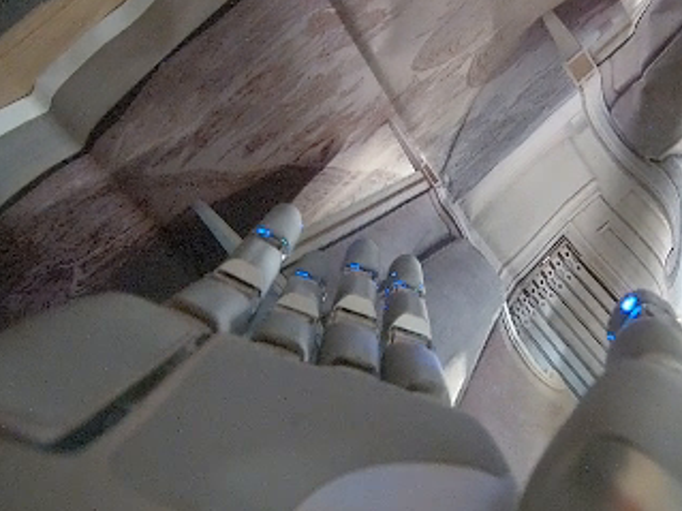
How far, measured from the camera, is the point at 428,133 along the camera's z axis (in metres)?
0.450

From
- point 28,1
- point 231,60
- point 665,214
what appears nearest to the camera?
point 28,1

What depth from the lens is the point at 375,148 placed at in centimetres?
42.3

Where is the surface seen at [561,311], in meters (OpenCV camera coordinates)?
(0.238, 0.056, 0.477)

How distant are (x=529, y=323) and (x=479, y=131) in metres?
0.193

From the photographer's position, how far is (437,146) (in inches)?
17.87

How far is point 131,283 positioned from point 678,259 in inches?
21.79

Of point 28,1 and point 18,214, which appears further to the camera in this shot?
point 18,214

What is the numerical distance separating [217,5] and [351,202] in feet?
0.587

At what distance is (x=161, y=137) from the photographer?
418 millimetres

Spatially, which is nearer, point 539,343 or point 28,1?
point 28,1

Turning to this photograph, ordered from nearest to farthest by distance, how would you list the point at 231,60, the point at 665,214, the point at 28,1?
the point at 28,1 < the point at 231,60 < the point at 665,214

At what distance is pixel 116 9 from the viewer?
41.2 centimetres

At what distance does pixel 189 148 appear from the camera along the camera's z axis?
0.415 m

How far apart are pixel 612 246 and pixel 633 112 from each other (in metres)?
0.138

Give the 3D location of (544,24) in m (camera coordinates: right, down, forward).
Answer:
(0.200, -0.210, 0.437)

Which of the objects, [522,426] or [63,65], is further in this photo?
[522,426]

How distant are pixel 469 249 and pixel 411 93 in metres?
0.151

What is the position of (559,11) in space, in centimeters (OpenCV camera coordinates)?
(21.4, -22.1, 43.3)

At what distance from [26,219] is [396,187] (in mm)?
305

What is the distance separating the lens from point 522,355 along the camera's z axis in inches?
18.68

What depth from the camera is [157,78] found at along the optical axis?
0.411 metres

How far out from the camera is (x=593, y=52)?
0.435 metres
